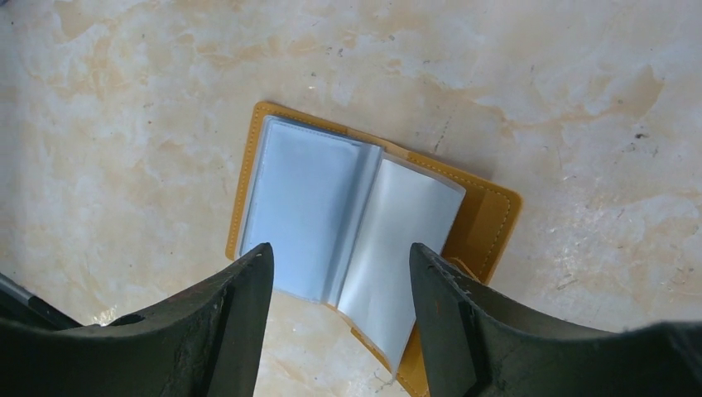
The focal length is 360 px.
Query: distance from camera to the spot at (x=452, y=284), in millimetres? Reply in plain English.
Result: From the viewpoint of this photo, the spot at (x=452, y=284) is 97 millimetres away.
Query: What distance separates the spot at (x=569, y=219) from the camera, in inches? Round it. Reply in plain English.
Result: The z-distance from the camera to the spot at (x=569, y=219) is 7 inches.
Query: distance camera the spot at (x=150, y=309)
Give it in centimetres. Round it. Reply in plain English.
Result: The camera sees the spot at (x=150, y=309) at a depth of 8 centimetres.
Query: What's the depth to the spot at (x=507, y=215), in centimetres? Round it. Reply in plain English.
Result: In this image, the depth of the spot at (x=507, y=215) is roughly 17 centimetres.
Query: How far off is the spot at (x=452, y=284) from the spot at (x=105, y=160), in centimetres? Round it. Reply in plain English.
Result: Taking depth into account, the spot at (x=105, y=160) and the spot at (x=452, y=284) are 28 centimetres apart.
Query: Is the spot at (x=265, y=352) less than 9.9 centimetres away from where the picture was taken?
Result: no
